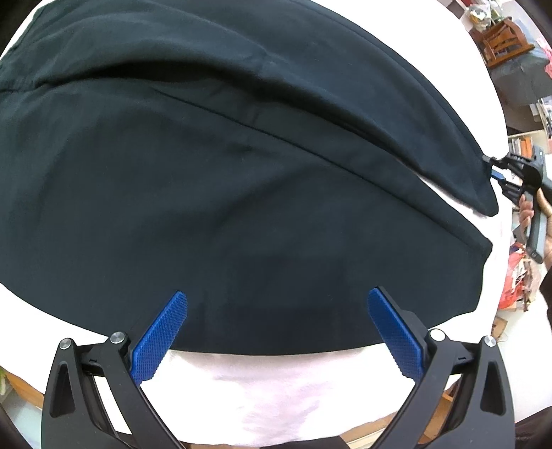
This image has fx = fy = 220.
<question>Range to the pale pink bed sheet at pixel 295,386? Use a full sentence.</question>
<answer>The distance between the lens and the pale pink bed sheet at pixel 295,386 is 17.3 centimetres.</answer>
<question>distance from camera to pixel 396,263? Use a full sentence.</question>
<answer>The range from the camera to pixel 396,263 is 19.5 centimetres.</answer>
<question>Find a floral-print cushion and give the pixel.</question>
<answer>I don't see the floral-print cushion anywhere in the frame.</answer>
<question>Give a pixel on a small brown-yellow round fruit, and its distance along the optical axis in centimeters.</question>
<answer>No small brown-yellow round fruit in view, so I can't say.</answer>
